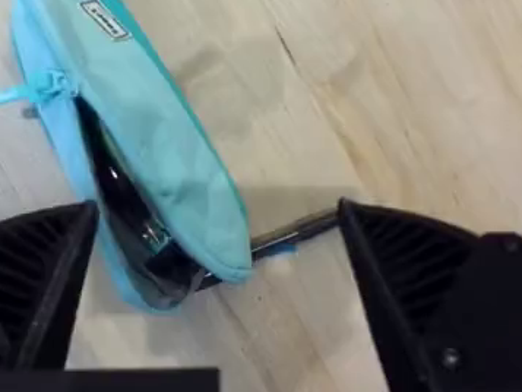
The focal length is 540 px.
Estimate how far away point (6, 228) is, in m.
0.175
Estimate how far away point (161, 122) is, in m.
0.312
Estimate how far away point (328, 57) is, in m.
0.394
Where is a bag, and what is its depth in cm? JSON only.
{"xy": [135, 151], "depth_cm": 29.7}
